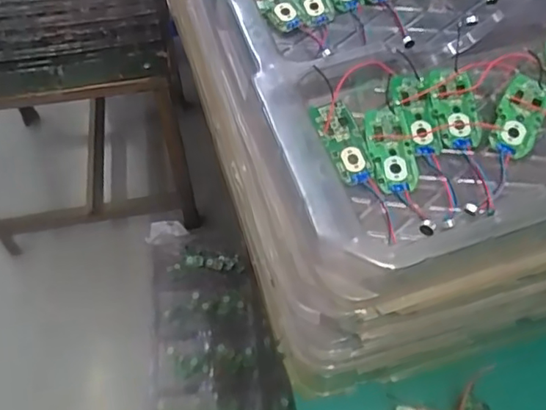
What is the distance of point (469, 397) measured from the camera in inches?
12.41

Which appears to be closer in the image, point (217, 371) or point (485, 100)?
point (485, 100)

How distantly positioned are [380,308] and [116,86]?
0.770 meters

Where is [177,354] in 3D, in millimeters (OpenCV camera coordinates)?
(-169, 265, 1024)

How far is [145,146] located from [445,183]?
1251 millimetres

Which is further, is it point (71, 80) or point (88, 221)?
point (88, 221)

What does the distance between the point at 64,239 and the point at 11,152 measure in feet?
1.394

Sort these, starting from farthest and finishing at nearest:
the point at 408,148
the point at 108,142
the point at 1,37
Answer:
the point at 108,142
the point at 1,37
the point at 408,148

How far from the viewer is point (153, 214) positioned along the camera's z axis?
1.223 metres

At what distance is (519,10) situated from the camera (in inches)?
11.07

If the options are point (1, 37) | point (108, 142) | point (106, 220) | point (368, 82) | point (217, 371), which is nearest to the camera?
point (368, 82)

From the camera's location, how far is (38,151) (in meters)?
1.511

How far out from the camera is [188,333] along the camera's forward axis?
1.046 m

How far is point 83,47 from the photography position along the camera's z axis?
2.973 feet

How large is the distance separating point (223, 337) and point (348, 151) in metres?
0.837

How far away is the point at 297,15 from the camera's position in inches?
11.52

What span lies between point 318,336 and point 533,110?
145mm

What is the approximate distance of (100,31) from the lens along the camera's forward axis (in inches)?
35.09

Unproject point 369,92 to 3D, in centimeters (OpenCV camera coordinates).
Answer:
(4.7, -5.5, 27.6)

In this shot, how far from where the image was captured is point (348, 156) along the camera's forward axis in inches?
9.76

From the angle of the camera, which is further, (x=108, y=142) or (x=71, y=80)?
(x=108, y=142)

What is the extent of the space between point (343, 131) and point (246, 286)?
0.862 meters

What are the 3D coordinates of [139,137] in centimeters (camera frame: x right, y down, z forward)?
(-33.8, -16.9, 142.2)
